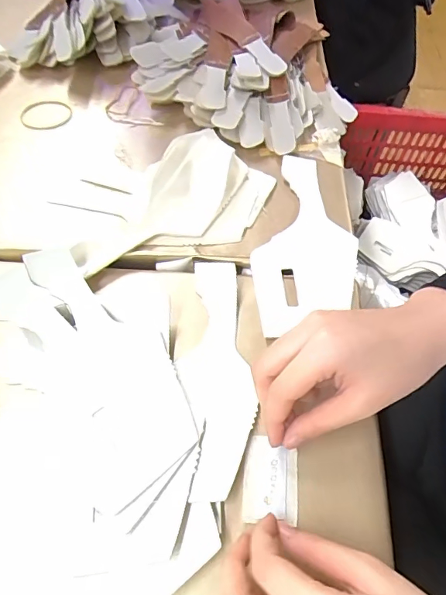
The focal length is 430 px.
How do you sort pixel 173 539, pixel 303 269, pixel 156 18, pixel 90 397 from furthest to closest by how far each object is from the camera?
pixel 156 18, pixel 303 269, pixel 90 397, pixel 173 539

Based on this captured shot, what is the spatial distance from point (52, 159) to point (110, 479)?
309 mm

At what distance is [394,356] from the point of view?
0.862 feet

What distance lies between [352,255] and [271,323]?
0.098 m

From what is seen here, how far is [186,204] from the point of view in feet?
1.257

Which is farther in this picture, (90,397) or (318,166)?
(318,166)

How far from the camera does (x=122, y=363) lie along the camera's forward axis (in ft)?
1.013

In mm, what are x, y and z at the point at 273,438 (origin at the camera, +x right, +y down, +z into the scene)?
(33, 91, 281)

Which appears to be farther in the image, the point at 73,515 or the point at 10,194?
the point at 10,194

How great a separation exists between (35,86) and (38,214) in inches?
7.23

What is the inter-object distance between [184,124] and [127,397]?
11.33 inches

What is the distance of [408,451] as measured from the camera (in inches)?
15.70

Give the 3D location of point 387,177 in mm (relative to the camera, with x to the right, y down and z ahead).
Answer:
(320, -232, 844)

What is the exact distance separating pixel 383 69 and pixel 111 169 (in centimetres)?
74.0

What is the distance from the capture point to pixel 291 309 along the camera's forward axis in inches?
13.92

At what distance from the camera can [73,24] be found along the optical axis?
0.452m

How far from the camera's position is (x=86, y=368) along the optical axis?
0.306 m

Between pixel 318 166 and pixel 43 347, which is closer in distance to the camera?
pixel 43 347

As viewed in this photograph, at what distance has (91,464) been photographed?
0.273 m

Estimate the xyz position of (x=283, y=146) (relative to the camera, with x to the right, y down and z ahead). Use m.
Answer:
(0.060, -0.148, 0.428)

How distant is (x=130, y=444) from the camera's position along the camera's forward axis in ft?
0.916

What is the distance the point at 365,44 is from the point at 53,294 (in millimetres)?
770

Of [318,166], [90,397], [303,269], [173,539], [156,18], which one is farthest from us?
[156,18]
